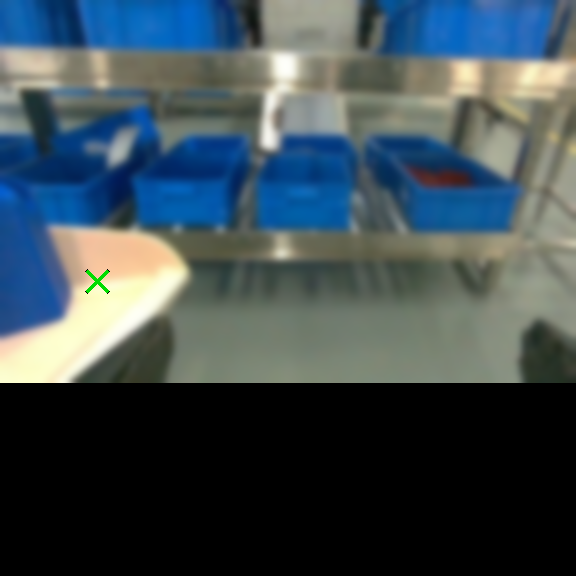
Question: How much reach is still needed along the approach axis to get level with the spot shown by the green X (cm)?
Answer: ~17.2 cm

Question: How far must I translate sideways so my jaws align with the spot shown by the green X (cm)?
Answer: left: 16.2 cm

